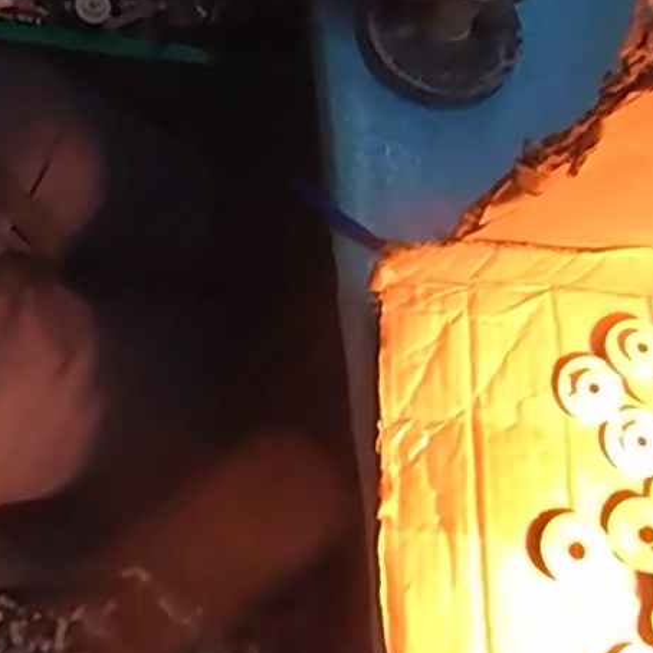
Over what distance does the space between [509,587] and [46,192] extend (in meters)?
0.367

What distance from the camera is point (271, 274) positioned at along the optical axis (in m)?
0.650

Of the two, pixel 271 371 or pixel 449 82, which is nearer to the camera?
pixel 449 82

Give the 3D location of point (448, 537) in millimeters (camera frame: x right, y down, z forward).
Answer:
(48, 84, 352)

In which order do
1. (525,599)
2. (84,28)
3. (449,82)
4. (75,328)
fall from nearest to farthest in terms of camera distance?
1. (525,599)
2. (449,82)
3. (75,328)
4. (84,28)

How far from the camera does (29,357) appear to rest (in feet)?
1.552

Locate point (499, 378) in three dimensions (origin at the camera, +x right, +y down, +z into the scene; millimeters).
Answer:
(73, 21, 366)

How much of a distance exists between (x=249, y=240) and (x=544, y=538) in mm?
363

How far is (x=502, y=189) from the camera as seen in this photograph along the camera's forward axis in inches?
11.71

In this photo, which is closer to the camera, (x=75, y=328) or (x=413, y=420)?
(x=413, y=420)

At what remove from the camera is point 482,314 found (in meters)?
0.366

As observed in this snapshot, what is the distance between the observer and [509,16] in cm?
41.3

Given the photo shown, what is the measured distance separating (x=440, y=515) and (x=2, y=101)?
37.9 cm

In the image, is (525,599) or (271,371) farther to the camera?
(271,371)

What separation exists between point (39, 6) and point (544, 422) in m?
0.484

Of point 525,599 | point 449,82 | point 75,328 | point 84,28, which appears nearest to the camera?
point 525,599

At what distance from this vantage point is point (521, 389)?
366 millimetres

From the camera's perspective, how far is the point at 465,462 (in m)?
0.358

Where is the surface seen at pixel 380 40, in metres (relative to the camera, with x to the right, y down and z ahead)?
(0.027, -0.145, 0.399)

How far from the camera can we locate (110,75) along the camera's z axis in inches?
24.22

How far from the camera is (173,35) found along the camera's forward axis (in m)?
0.611

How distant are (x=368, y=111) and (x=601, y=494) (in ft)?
0.667

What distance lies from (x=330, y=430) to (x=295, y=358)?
6.1 centimetres
